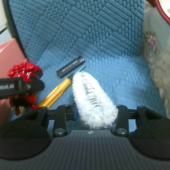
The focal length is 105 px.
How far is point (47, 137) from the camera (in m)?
0.049
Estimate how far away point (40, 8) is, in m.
0.215
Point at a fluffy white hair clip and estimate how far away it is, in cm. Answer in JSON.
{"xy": [92, 97], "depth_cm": 11.2}
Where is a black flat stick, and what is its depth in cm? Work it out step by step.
Pixel: (71, 68)
Opposite edges: (57, 75), (83, 58)
Apparent size = sqrt((83 - 57)^2 + (75 - 58)^2) = 31 px
True size ≈ 8.9 cm
Depth = focal length * true size / apparent size = 105 * 8.9 / 31 = 30.1 cm
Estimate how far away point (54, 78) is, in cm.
28.3
